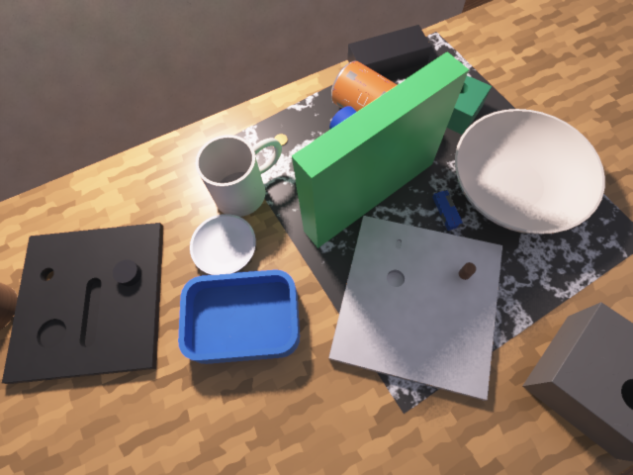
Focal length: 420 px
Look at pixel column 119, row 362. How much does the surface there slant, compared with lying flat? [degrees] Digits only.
0

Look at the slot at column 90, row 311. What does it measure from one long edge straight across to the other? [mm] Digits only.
19

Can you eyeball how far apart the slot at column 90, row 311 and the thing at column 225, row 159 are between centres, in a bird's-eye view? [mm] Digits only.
238

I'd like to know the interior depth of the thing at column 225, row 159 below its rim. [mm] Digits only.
81

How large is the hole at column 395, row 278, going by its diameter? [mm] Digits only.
22

